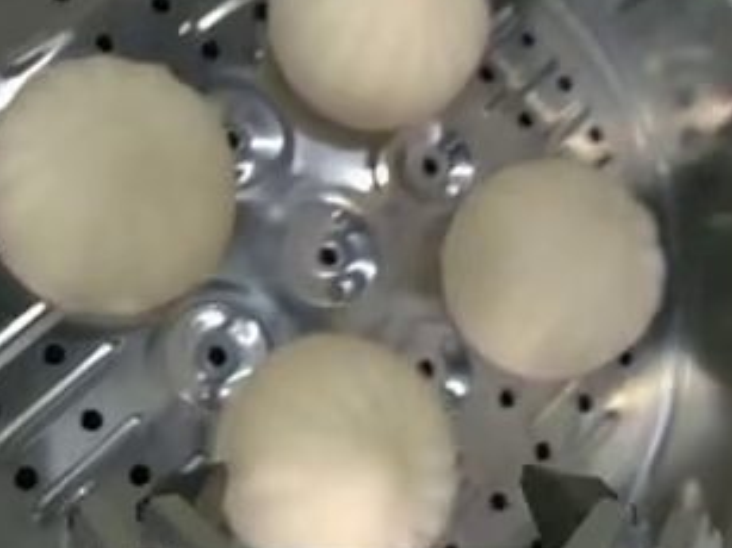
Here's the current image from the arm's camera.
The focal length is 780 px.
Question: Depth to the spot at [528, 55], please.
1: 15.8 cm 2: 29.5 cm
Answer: 2: 29.5 cm

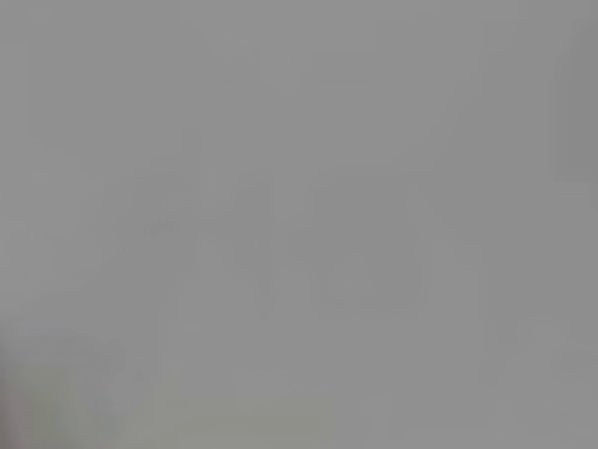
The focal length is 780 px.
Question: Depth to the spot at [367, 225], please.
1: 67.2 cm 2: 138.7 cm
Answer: 1: 67.2 cm

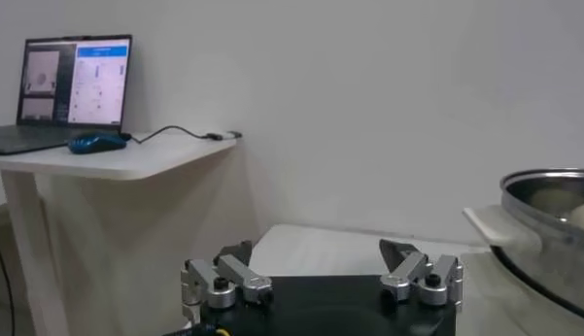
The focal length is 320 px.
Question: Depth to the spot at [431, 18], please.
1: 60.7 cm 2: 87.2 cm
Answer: 1: 60.7 cm

